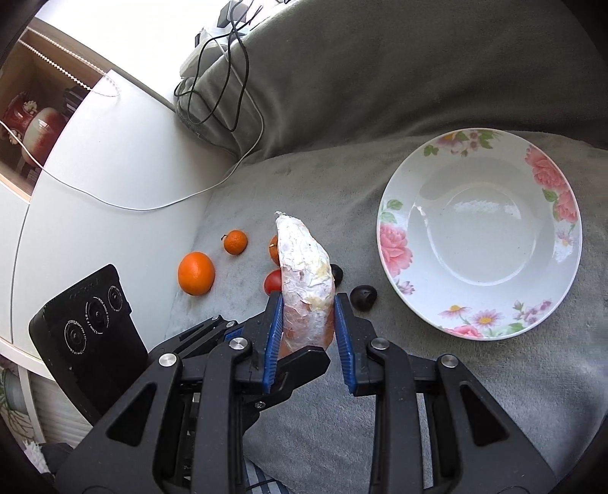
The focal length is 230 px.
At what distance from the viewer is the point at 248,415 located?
0.263 feet

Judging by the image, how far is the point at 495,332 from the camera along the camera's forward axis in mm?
102

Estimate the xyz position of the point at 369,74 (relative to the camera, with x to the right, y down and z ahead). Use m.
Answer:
(0.071, -0.183, 0.205)

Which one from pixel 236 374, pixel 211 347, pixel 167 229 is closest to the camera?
pixel 236 374

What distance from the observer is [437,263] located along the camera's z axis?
16.6cm

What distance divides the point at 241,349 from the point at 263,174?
354 mm

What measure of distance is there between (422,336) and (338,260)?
4.43 inches

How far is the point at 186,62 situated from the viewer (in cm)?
29.6

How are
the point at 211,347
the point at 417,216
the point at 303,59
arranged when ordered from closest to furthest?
1. the point at 211,347
2. the point at 417,216
3. the point at 303,59

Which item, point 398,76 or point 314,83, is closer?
point 398,76

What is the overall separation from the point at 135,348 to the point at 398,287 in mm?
193

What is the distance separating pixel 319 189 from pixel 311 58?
0.166m

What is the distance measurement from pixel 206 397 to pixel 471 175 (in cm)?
23.6

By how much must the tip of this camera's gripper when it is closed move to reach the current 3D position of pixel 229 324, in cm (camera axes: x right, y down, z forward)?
(-5.4, 2.3, 2.2)

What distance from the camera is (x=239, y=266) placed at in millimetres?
332

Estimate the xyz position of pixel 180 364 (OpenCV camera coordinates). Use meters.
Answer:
(-0.043, 0.043, 0.064)

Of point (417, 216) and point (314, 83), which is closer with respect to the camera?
point (417, 216)

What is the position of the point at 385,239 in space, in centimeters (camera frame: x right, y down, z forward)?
(6.4, 0.0, 18.2)

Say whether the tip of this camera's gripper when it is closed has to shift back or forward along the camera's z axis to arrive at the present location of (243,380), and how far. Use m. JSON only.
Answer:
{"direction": "back", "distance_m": 0.067}

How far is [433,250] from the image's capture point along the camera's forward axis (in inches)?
6.80

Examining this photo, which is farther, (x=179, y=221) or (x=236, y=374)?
(x=179, y=221)

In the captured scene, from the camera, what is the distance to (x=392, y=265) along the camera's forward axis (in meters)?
0.170

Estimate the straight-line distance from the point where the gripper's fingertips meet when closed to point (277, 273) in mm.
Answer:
123

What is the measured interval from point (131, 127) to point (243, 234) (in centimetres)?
33.3

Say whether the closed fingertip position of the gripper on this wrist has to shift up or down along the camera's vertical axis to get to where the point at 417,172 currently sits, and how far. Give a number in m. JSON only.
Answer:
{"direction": "up", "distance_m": 0.098}

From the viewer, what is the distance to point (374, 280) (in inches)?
8.00

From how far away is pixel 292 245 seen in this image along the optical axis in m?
0.121
